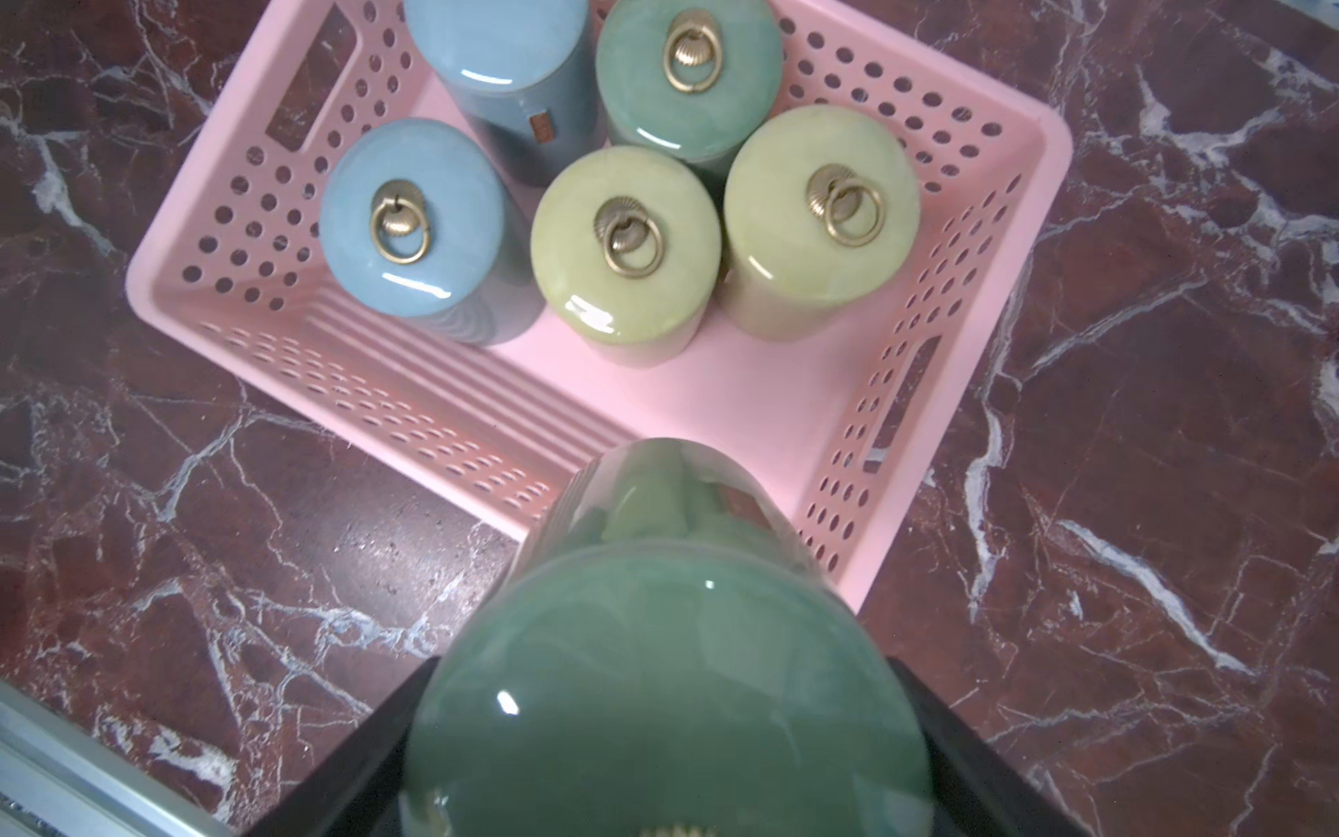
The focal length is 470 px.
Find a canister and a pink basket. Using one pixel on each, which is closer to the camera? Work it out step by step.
Canister: at (425, 231), depth ≈ 18.8 cm
Pink basket: at (830, 413), depth ≈ 27.5 cm
Comparison: 18.8 < 27.5
Answer: canister
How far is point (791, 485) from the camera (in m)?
0.27
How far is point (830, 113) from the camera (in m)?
0.19
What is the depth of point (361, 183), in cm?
19.4
